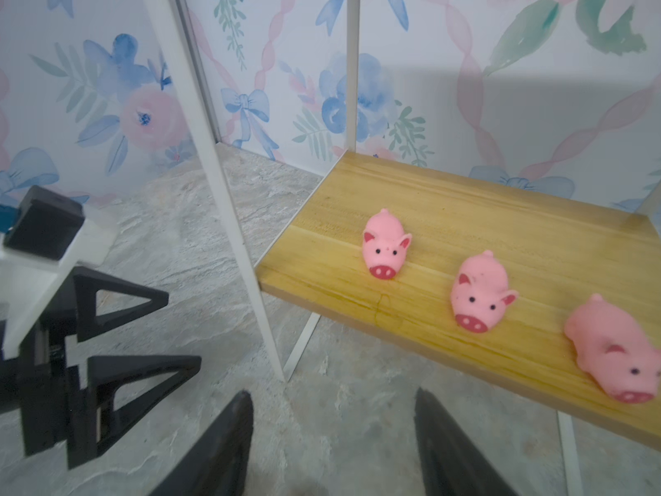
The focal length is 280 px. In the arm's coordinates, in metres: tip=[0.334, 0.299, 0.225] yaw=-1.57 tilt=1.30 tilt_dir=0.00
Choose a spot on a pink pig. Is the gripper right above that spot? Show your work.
Pink pig: at (617, 355)
Spot straight below the gripper: (329, 450)
Error right in the image ≈ 0.141 m
Error up in the image ≈ 0.029 m
Image right, in the arm's axes = (cos(yaw), sin(yaw)) = (cos(-1.57), sin(-1.57)) = (0.001, -1.000)
Image up, in the arm's axes = (-sin(yaw), cos(yaw)) = (1.000, 0.001)
Move = error right × image right + error up × image up = 0.141 × (0.001, -1.000) + 0.029 × (1.000, 0.001) = (0.029, -0.141) m
Goal = tip + move = (0.334, 0.299) + (0.029, -0.141) = (0.363, 0.158) m
Distance to move = √(0.029² + (-0.141)²) = 0.144 m
Lined up (within 0.02 m)? 0.144 ≥ 0.02, so no
